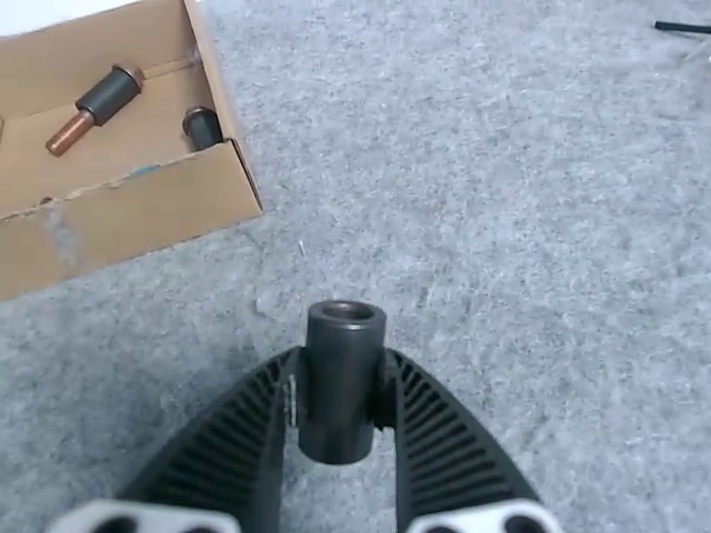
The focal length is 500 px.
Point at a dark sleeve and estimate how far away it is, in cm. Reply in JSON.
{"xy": [339, 412], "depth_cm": 11.5}
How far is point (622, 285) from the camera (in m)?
0.209
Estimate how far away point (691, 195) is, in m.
0.231
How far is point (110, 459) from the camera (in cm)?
19.2
